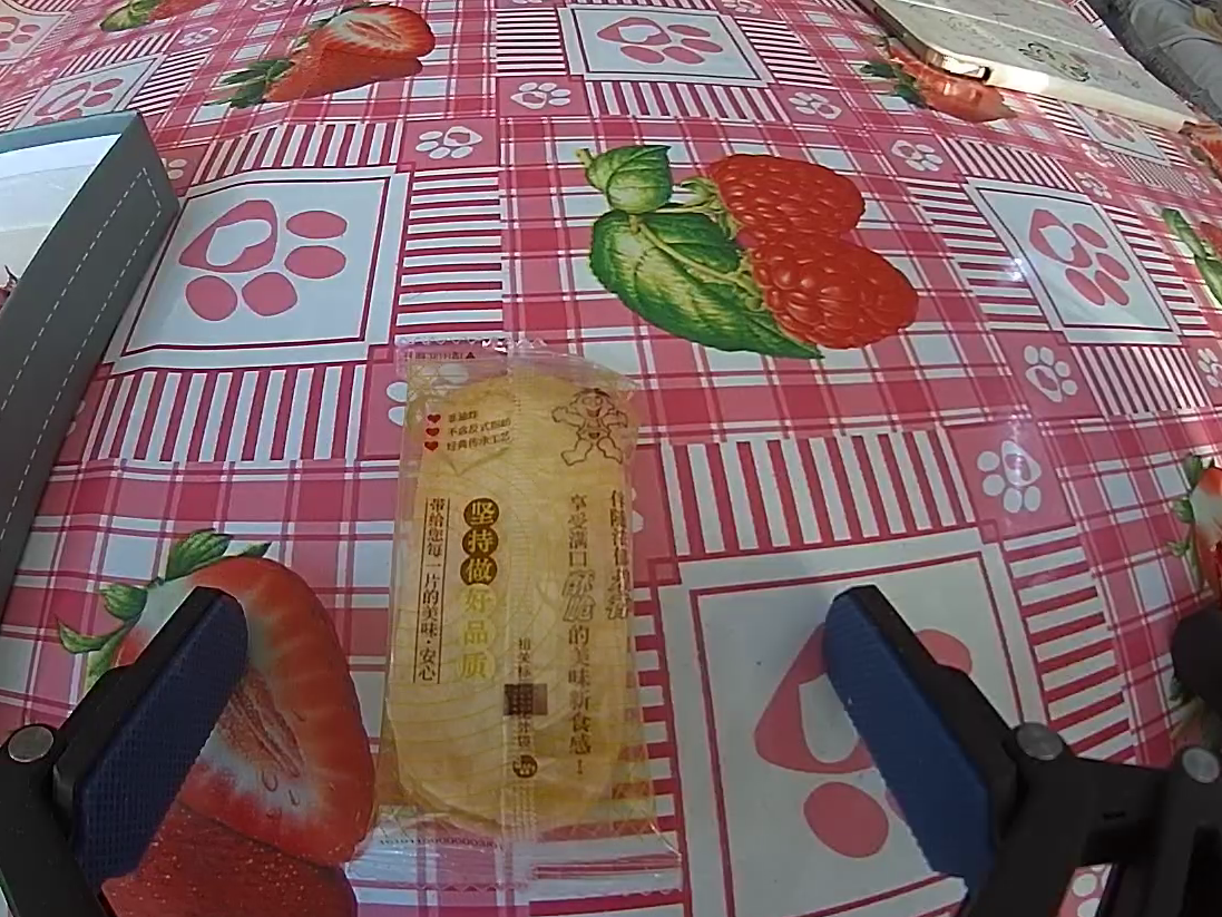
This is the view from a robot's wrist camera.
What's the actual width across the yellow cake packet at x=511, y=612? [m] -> 0.041 m
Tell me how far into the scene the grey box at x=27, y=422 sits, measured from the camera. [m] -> 0.115 m
